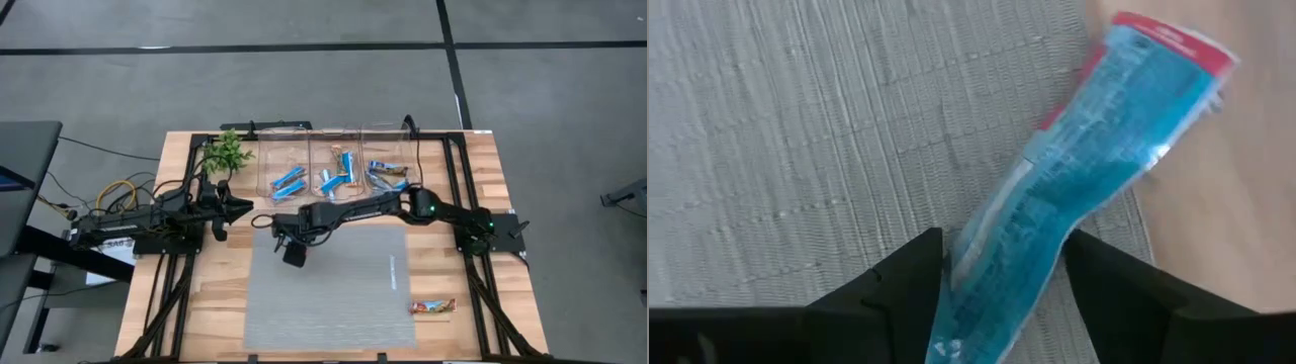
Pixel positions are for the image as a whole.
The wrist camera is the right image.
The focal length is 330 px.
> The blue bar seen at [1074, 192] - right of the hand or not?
yes
